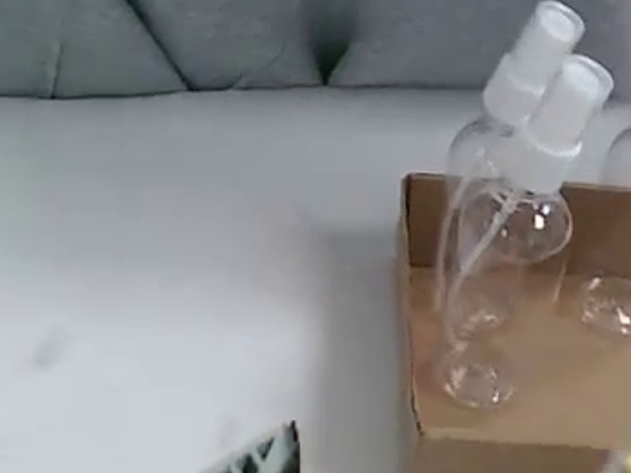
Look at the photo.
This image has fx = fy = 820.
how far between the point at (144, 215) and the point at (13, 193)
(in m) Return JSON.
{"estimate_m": 0.09}
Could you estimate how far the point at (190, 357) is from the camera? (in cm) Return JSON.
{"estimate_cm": 41}
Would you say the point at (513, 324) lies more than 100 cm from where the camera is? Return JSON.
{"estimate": false}
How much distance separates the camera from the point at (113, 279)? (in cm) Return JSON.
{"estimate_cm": 46}
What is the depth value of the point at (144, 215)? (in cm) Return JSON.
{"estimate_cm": 50}
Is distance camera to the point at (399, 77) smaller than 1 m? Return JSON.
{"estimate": true}
